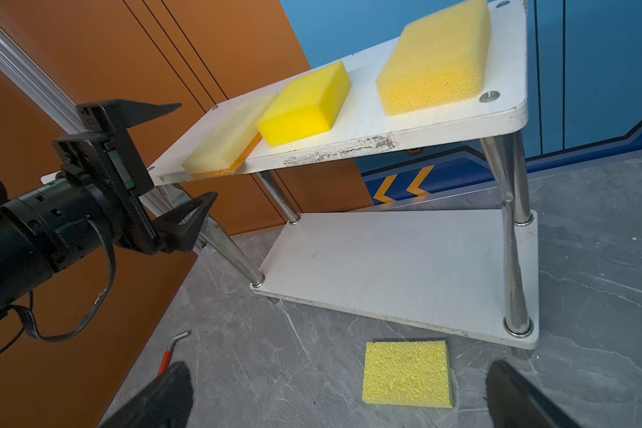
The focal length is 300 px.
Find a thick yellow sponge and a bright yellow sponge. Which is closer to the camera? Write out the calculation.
Thick yellow sponge: pixel (405, 377), depth ≈ 42.5 cm
Bright yellow sponge: pixel (301, 114), depth ≈ 26.4 cm
Depths: 26.4 < 42.5
Closer to the camera: bright yellow sponge
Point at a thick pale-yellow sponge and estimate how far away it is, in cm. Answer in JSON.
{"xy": [224, 149], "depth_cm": 32.6}
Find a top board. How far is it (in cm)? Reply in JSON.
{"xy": [367, 132], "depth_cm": 23.4}
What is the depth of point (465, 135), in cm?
19.6
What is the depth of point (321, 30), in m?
0.520
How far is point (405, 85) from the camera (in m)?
0.212
